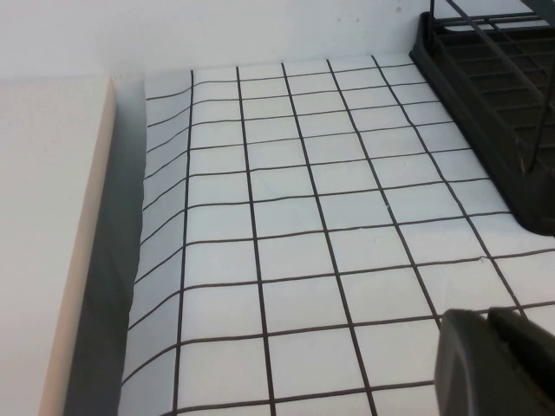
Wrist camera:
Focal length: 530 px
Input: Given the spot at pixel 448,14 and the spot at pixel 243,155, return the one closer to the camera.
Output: The spot at pixel 243,155.
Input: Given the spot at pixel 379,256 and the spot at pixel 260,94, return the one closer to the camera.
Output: The spot at pixel 379,256.
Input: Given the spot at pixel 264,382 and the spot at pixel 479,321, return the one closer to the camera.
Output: The spot at pixel 479,321.
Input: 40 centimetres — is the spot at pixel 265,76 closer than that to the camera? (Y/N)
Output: N.
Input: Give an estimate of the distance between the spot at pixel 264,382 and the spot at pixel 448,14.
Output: About 45.6 centimetres.
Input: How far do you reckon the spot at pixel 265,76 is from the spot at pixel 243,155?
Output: About 15.1 centimetres.
